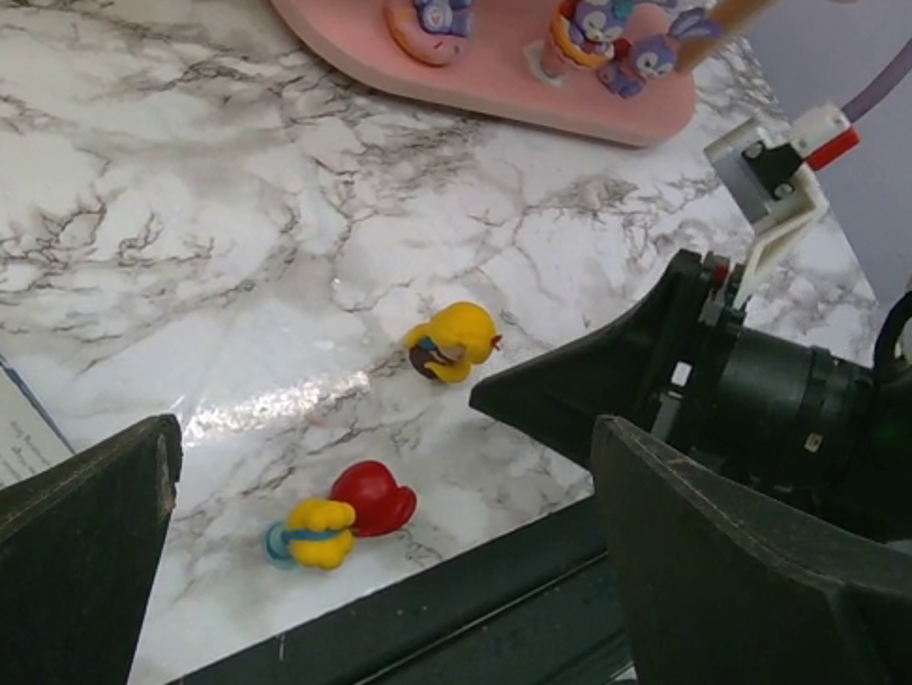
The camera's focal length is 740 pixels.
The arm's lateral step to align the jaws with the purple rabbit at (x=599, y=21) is 12.9 centimetres to the right.
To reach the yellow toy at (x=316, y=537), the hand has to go left.
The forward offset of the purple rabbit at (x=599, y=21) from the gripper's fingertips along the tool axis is 38.9 centimetres.
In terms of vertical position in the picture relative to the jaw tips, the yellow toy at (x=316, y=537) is further down.
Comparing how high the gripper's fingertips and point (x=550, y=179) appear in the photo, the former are lower.
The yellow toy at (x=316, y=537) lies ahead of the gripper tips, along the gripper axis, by 5.7 centimetres.
